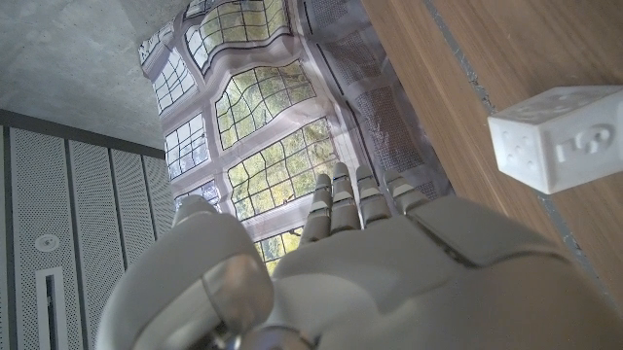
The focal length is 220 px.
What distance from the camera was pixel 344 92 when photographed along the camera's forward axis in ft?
1.880

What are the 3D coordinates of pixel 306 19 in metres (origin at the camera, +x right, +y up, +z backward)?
(-0.002, 0.469, -0.686)

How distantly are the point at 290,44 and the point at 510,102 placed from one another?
23.68 inches

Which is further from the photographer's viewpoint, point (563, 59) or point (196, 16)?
point (196, 16)

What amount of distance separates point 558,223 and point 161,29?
1232 mm

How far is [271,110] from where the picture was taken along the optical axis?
59.8cm

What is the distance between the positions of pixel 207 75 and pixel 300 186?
48.7cm

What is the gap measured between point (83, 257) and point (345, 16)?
1504mm

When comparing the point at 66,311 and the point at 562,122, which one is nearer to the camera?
the point at 562,122

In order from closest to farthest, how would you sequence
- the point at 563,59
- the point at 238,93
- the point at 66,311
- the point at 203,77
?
1. the point at 563,59
2. the point at 238,93
3. the point at 203,77
4. the point at 66,311

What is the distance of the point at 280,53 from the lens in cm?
67.0

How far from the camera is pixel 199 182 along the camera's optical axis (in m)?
0.734

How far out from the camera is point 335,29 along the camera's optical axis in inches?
25.78

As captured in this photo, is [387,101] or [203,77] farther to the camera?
[203,77]

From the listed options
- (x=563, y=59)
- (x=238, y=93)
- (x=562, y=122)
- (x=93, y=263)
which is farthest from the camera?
(x=93, y=263)

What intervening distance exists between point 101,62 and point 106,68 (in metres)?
0.028

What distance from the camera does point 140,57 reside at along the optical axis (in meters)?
0.919

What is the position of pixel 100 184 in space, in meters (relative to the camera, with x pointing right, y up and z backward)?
(-1.180, -0.018, -1.241)

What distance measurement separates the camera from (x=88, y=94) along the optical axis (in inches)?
42.12

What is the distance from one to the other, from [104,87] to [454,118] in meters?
1.456

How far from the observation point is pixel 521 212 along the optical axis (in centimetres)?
29.4

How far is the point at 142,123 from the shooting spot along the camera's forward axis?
1.369 metres

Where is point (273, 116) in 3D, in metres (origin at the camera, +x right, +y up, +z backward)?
(-0.094, 0.165, -0.600)
